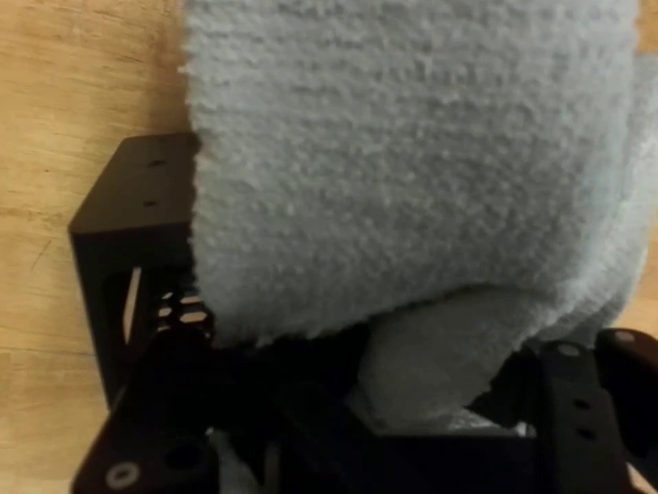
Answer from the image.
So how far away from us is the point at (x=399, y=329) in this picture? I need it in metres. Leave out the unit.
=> 0.111
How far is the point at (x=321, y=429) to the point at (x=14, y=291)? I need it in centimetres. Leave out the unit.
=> 21.2
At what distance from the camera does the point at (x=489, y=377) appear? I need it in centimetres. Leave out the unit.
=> 10.8
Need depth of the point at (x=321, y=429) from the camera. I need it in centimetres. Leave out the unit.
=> 9.1
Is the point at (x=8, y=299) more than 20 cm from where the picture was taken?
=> yes
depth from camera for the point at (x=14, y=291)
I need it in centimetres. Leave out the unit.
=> 23.7
